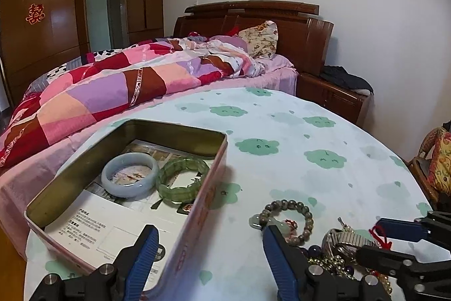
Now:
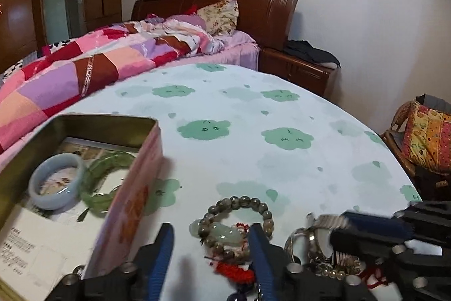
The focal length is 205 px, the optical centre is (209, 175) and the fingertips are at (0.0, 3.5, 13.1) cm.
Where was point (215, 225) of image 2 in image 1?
[270, 219]
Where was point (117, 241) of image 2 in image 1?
[196, 225]
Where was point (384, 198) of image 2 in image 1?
[402, 212]
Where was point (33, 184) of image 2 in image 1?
[106, 175]
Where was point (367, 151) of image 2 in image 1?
[391, 173]
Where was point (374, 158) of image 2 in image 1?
[396, 179]
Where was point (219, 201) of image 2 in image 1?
[273, 202]
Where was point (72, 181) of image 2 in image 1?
[145, 176]
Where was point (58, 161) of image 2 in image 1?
[130, 158]
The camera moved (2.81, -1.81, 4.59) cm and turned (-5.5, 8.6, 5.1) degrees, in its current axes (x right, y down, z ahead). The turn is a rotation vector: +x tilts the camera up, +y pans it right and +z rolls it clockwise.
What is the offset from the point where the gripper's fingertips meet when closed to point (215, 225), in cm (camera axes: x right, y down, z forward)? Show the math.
Same point in image 1: (270, 219)
Lens distortion: small
Without the rotation = (270, 219) rotated by (5.5, -8.6, -5.1) degrees = (240, 194)
Disparity in y = 194 - 225 = -31 px
Pixels from centre = 194 - 175 = 19 px
Depth = (focal length × move down - pixels from centre × move ahead) / disparity = (205 × (-1.81) - 19 × 4.59) / (-31) = (-371.05 - 87.21) / (-31) = -458.26 / (-31) = 14.8 cm
Right of the camera = (x - centre x) × depth / focal length = (215 - 209) × 14.8 / 205 = 0.4 cm
Down from the camera = (y - centre y) × depth / focal length = (225 - 175) × 14.8 / 205 = 3.6 cm
Offset = (right, down, depth) - fingertips = (0.4, 3.6, 14.8) - (0.0, 3.5, 13.1) = (0.4, 0.1, 1.7) cm
Is that point where the fingertips would close? no
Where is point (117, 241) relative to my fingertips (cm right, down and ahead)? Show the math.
Same point in image 1: (196, 225)
Lens distortion: too large to triangulate
Depth ≈ 12.0 cm
Right of the camera ≈ -6.1 cm
Down from the camera ≈ 4.3 cm
Offset = (right, down, depth) - fingertips = (-6.1, 4.3, 12.0) - (0.0, 3.5, 13.1) = (-6.1, 0.8, -1.1) cm
Is that point where the fingertips would close? no
